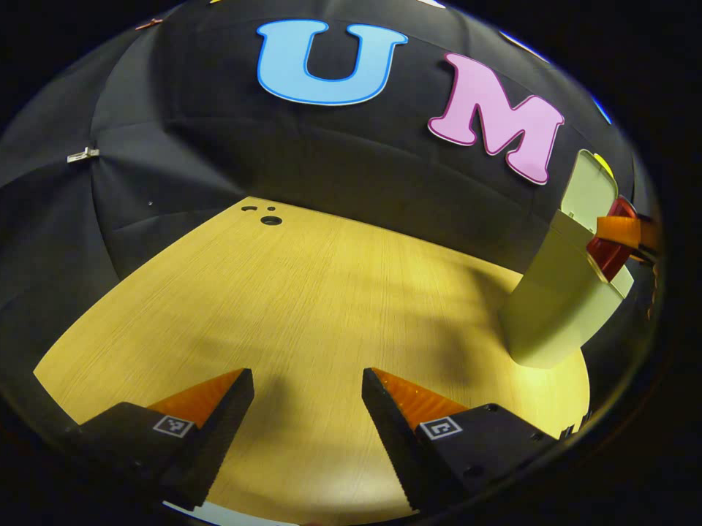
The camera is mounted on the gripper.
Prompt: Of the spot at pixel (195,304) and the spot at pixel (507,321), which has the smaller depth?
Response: The spot at pixel (195,304).

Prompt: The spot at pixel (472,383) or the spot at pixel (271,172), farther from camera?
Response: The spot at pixel (271,172).

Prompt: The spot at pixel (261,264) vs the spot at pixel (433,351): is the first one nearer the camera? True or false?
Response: False.

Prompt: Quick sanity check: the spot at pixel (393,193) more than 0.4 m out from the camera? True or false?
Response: True.

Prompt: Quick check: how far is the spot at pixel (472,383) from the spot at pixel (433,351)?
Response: 0.096 m.

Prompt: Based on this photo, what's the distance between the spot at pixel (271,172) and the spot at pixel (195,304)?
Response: 0.461 m.

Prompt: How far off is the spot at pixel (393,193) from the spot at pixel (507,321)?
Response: 0.447 m.

